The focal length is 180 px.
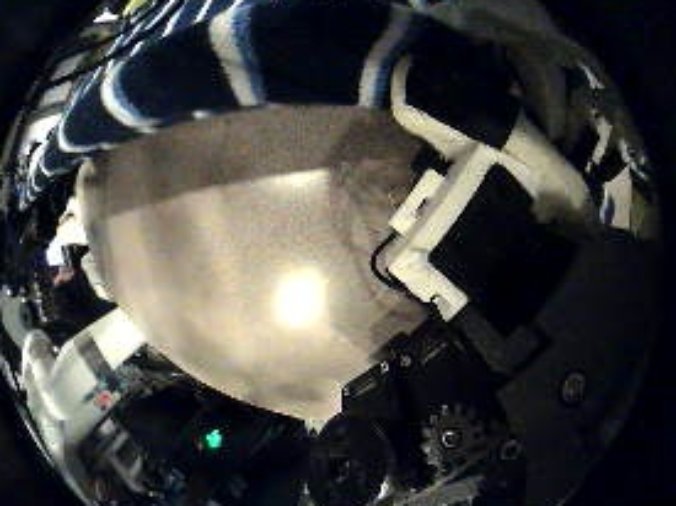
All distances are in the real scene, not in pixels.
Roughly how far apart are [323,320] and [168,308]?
0.450ft

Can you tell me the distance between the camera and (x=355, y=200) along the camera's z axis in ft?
0.228

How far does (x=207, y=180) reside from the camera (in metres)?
0.075

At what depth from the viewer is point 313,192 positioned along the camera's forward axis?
0.232ft

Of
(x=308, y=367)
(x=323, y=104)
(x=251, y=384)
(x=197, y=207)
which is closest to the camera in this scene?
(x=323, y=104)

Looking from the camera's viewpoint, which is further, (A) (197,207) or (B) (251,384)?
(B) (251,384)

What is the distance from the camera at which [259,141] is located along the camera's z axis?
0.067m

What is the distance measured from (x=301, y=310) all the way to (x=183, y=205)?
89 mm

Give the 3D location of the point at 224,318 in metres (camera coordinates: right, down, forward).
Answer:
(-0.071, 0.041, 0.101)

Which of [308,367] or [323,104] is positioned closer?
[323,104]

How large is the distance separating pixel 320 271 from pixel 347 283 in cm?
1.3

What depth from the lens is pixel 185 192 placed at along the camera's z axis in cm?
7.9

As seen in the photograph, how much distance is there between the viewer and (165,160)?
7.5 centimetres

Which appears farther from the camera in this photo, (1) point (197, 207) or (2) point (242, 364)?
(2) point (242, 364)

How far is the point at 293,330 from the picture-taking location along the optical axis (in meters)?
0.093

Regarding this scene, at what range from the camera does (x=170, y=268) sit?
0.098 metres

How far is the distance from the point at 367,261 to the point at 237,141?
0.079m

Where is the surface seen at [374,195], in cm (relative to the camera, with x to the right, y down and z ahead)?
(1.4, -2.2, 6.8)

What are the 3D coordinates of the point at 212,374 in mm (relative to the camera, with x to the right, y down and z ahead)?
(-118, 117, 131)

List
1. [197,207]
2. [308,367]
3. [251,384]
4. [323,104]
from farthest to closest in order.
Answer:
1. [251,384]
2. [308,367]
3. [197,207]
4. [323,104]

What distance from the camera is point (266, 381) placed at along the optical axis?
115 millimetres

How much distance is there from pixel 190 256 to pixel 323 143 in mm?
98

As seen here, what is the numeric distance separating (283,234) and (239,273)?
3.5 cm
